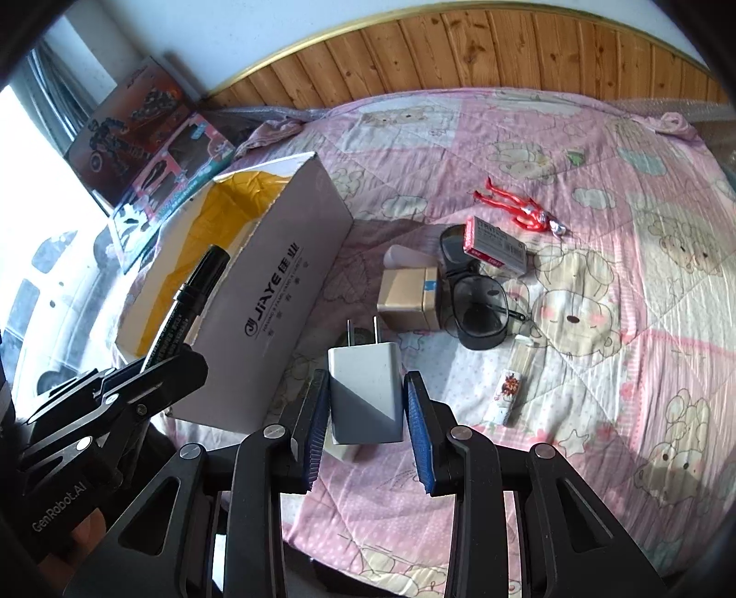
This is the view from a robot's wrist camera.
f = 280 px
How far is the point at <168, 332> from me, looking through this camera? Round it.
11cm
